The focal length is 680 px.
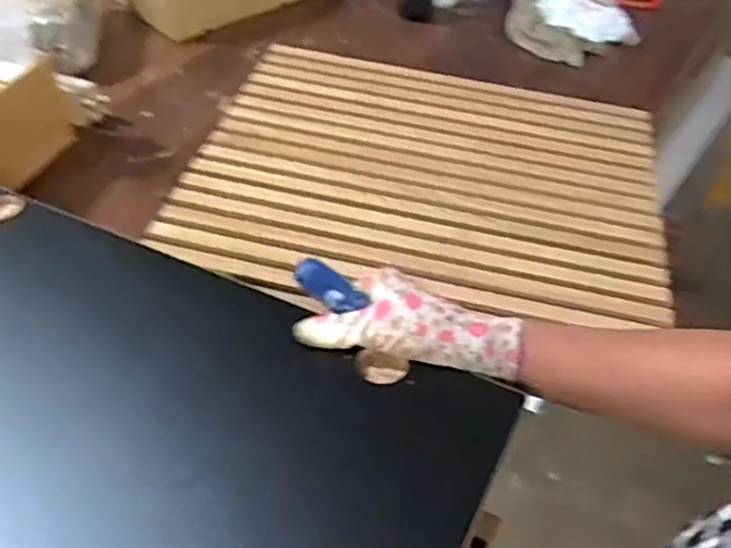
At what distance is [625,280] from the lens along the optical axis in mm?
1619

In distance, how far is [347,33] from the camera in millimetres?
1103

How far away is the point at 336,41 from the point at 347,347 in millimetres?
753

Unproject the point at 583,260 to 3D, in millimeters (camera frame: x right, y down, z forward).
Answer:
(525, -32, 1642)

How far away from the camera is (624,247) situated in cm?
167.5

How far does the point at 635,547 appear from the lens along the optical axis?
51.51 inches

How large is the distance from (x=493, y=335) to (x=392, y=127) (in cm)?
51.4

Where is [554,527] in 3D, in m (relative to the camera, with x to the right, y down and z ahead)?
(0.372, 0.497, 1.341)

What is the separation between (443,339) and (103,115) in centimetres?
65.1

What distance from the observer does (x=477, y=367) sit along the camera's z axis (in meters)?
0.460

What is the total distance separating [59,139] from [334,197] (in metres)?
0.364

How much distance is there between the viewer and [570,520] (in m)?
1.343

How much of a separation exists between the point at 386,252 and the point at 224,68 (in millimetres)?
460

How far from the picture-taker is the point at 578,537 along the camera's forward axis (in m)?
1.330

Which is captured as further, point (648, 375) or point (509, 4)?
point (509, 4)

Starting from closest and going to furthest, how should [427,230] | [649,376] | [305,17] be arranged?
[649,376]
[427,230]
[305,17]

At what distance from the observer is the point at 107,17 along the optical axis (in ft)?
3.780

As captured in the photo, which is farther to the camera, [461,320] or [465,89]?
[465,89]

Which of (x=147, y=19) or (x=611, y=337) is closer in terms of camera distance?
(x=611, y=337)

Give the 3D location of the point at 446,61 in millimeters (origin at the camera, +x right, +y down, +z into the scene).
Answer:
(133, -349, 1119)

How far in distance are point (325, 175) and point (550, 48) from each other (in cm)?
46.3

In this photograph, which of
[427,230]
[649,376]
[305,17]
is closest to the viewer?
[649,376]

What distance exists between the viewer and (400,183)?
0.829 metres
